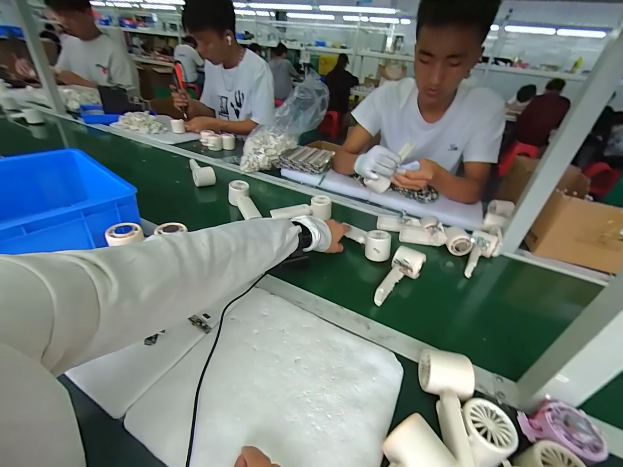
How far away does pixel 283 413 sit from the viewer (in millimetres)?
323

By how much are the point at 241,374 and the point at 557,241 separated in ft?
2.570

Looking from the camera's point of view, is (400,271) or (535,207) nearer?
(400,271)

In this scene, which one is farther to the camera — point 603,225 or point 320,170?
point 320,170

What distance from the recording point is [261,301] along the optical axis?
461 millimetres

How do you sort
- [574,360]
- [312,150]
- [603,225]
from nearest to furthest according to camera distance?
1. [574,360]
2. [603,225]
3. [312,150]

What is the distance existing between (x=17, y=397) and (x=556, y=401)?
52.5 cm

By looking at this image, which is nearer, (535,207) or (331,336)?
(331,336)

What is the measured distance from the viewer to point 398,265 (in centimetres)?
53.4

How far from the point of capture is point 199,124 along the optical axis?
1.256 meters

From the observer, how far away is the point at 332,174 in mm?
946

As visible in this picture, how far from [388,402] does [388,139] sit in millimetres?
889

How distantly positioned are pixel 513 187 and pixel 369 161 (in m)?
0.576

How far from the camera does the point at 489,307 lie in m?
0.732

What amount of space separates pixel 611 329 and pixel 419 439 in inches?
8.88

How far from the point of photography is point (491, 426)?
0.306m

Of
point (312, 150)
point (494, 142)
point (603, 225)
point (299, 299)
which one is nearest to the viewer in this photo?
point (299, 299)

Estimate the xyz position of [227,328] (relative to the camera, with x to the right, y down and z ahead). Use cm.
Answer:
(-12.8, 14.3, 41.1)

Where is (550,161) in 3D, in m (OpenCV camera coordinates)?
(0.502, -0.152, 0.571)

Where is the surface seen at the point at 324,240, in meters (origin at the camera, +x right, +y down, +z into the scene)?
(0.025, 0.014, 0.538)

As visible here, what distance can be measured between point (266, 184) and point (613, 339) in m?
0.867

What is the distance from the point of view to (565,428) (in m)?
0.306

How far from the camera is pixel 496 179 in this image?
3.065 feet
